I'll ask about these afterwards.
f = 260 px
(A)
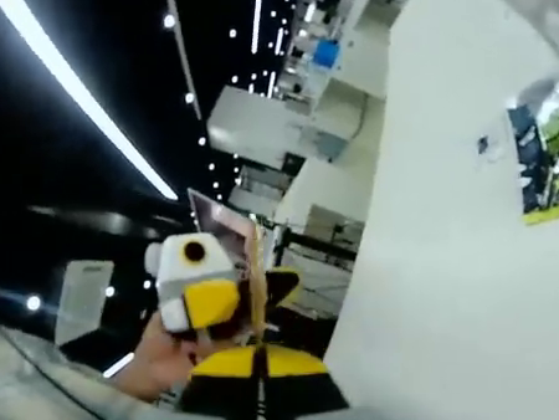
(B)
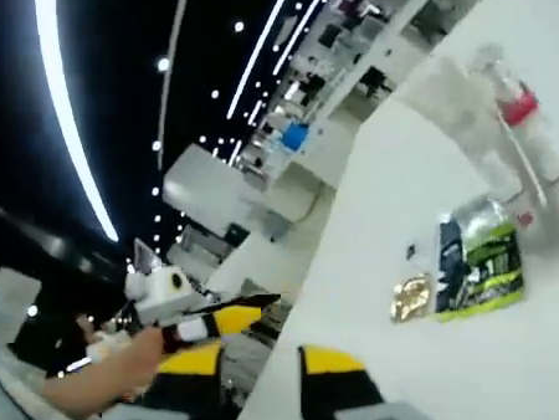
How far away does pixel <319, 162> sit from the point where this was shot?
2.96m
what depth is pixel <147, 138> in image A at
3.36m
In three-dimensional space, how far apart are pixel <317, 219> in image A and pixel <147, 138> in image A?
2.79m
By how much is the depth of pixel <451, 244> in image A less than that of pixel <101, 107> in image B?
2.03m
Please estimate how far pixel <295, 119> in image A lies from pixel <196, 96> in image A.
1.77m
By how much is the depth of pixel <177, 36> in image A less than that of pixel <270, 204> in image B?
1.44m
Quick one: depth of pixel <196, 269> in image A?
0.23m
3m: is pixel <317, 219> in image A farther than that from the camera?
no
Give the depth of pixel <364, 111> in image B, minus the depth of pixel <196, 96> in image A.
-1.16m
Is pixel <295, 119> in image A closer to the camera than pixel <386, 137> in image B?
no
